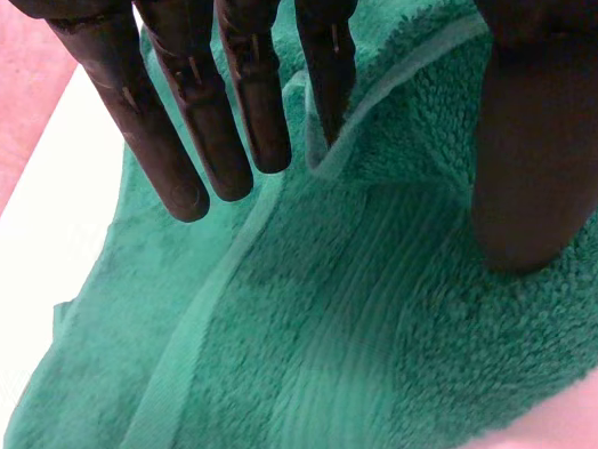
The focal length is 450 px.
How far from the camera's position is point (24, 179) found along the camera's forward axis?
58.5 centimetres

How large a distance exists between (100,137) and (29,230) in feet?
0.43

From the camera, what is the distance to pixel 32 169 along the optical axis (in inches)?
23.05

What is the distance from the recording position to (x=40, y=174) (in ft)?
1.84

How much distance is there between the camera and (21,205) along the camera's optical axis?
0.56 meters

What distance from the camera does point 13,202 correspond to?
0.58 m

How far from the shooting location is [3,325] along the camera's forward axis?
44.7 cm

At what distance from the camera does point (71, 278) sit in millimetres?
423

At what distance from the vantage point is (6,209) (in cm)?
57.6

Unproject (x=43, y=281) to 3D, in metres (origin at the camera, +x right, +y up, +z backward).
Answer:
(-0.248, -0.056, -0.446)

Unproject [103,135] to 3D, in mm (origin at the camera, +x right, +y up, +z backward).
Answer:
(-215, 98, -510)

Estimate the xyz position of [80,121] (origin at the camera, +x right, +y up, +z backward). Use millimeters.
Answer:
(-264, 124, -561)

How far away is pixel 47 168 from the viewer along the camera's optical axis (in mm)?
559
